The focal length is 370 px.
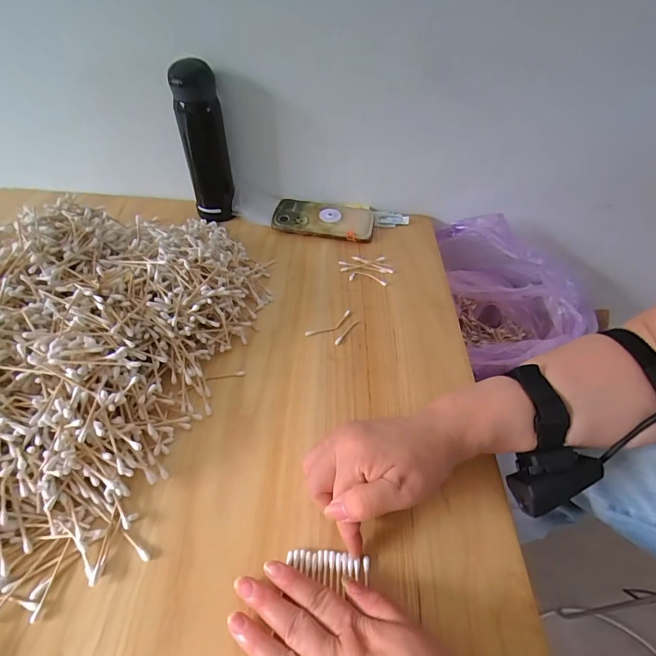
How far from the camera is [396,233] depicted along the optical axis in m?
0.631

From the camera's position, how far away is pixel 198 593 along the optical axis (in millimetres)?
271

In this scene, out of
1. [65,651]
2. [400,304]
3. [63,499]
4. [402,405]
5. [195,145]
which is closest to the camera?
[65,651]

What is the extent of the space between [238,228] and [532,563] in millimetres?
883

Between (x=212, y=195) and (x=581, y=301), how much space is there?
2.172ft

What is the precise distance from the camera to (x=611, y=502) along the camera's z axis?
0.358 meters

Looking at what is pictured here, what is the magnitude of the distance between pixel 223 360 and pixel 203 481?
0.451 ft

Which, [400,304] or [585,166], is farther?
[585,166]

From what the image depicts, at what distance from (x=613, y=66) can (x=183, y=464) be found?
0.691 m

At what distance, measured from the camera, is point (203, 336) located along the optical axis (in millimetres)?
409

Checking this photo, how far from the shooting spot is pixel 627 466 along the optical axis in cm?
34.2

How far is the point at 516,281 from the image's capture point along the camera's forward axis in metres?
0.699

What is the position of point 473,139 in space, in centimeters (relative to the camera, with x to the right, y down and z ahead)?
(20.7, -26.8, 52.6)

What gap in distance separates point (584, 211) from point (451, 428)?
608 mm

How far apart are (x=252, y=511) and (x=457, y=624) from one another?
0.170 m

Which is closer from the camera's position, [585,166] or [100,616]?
[100,616]

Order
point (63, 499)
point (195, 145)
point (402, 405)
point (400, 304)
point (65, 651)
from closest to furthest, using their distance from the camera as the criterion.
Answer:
1. point (65, 651)
2. point (63, 499)
3. point (402, 405)
4. point (400, 304)
5. point (195, 145)

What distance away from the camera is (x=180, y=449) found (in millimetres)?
344

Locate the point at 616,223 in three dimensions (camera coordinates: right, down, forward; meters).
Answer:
(0.538, -0.195, 0.692)

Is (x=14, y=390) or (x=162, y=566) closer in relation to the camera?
(x=162, y=566)

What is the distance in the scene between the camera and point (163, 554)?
0.286 meters

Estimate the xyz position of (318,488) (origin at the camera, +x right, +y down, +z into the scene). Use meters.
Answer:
(-0.007, 0.122, 0.284)

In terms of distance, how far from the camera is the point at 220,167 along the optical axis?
606mm
